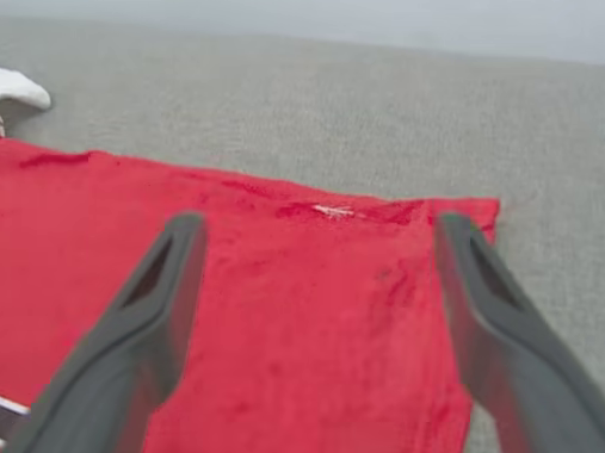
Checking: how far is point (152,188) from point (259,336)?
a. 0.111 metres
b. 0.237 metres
a
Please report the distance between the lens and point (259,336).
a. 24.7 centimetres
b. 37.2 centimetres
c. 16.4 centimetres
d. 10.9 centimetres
a
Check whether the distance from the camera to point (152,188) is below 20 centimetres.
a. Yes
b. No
b
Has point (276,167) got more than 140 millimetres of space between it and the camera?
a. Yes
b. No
a
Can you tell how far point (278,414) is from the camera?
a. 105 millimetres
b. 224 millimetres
b
